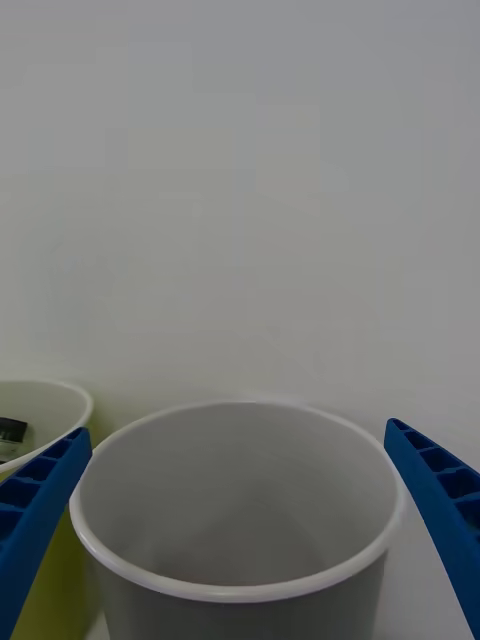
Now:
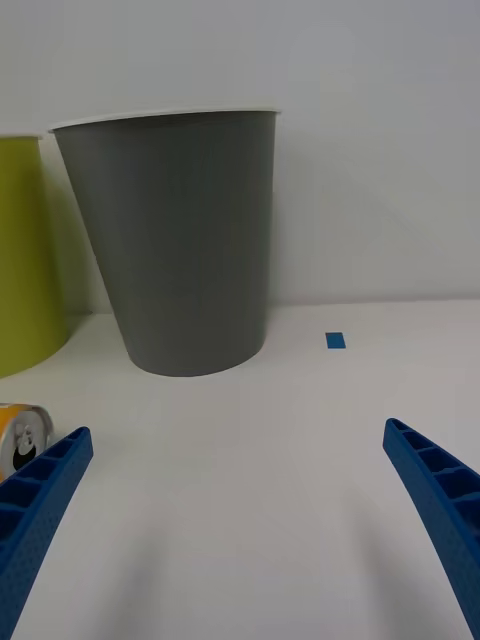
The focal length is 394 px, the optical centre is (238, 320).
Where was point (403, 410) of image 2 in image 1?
out of view
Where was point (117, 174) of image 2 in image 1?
[138, 626]
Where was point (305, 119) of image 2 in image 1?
[431, 425]
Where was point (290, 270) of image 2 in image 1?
[389, 597]
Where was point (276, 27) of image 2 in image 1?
[400, 317]
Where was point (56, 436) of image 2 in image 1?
out of view
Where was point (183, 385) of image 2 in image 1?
out of view
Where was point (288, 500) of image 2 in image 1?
out of view
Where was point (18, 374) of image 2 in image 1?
out of view
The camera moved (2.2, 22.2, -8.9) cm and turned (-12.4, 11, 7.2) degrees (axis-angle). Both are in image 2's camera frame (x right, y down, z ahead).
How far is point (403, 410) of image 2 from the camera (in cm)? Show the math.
Same point in image 1: out of view, so can't triangulate
Estimated depth ≈ 31.5 cm
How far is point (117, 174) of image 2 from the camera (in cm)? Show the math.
Same point in image 1: (138, 626)
Lens distortion: small
With the camera's turn undone = (138, 626) rotated by (12.4, -11, -7.2) degrees = (104, 533)
Shift in y = 533 - 174 = 359 px
Pixels from centre = 533 - 320 = 213 px
Depth = (focal length * move down - pixels from centre * move ahead) / shift = (394 * 22.2 - 213 * (-8.9)) / 359 = (8746.8 - (-1895.7)) / 359 = 10642.5 / 359 = 29.6 cm
